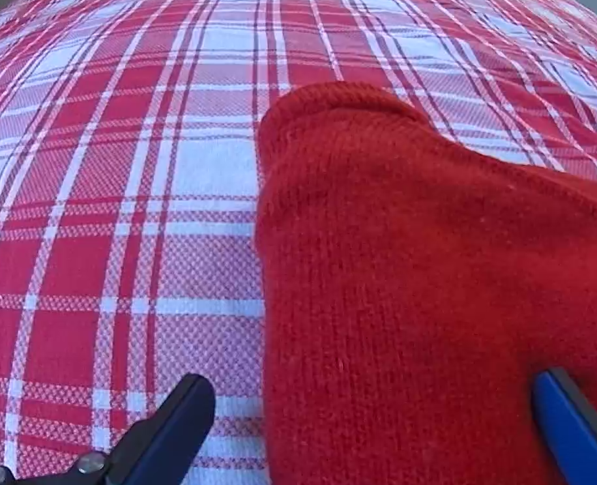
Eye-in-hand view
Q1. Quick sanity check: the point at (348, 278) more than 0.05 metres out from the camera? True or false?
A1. true

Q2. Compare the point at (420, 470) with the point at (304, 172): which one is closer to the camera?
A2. The nearer one is the point at (420, 470).

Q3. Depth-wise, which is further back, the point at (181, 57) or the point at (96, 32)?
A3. The point at (96, 32) is the more distant one.

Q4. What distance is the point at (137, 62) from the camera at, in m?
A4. The depth is 0.276 metres.

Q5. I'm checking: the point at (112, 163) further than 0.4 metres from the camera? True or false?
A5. false

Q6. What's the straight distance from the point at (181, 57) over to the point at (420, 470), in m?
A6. The distance is about 0.307 metres.

